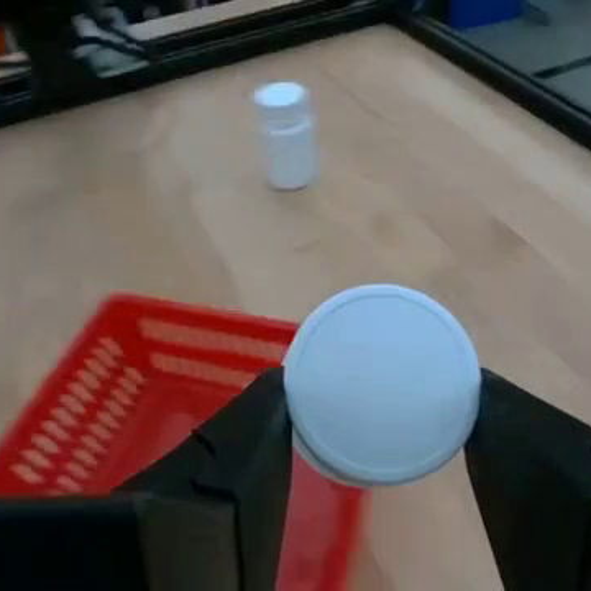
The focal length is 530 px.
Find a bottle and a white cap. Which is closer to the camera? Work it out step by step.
Bottle: pixel (281, 97), depth ≈ 37.0 cm
White cap: pixel (380, 361), depth ≈ 9.4 cm
Comparison: 9.4 < 37.0
Closer: white cap
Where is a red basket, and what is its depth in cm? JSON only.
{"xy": [164, 358], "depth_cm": 28.5}
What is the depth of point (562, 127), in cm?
43.2
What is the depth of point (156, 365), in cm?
28.8
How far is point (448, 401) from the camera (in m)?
0.092
